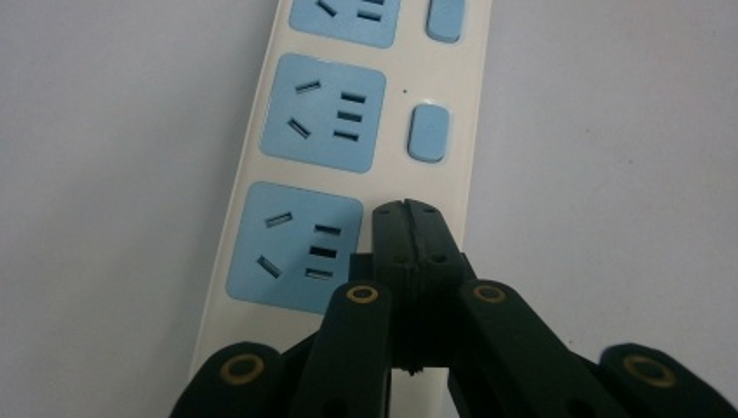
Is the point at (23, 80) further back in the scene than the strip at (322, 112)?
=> Yes
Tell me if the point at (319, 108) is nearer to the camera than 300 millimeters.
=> Yes
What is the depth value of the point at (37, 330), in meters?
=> 0.127 meters
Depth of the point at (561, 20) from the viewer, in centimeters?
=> 16.4 centimeters
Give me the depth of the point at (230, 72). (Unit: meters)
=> 0.147 meters
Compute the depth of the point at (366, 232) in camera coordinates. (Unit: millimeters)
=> 112 millimeters
